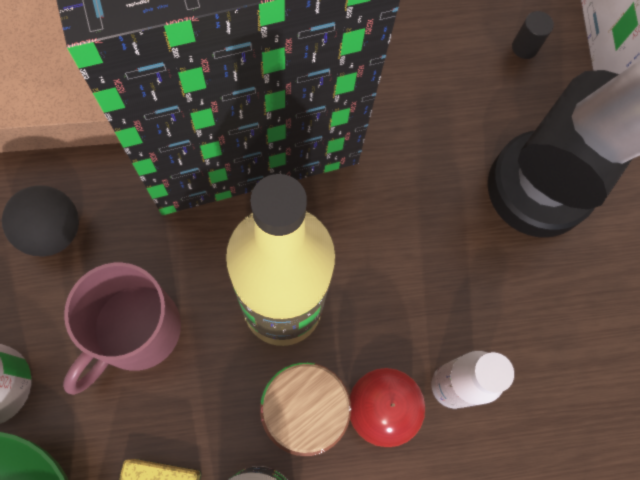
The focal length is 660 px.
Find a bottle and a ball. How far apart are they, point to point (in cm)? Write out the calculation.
Bottle: at (472, 379), depth: about 51.4 cm
Ball: at (40, 220), depth: about 59.1 cm
Offset across the image: about 38.8 cm
Depth offset = 59.1 - 51.4 = 7.7 cm
Straight-line distance = sqrt(offset across the image^2 + depth offset^2) = sqrt(38.8^2 + 7.7^2) = 39.6 cm
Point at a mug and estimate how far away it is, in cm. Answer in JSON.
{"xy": [118, 322], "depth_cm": 62.7}
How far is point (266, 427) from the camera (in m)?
0.52
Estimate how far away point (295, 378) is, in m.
0.52
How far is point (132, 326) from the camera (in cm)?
62.7
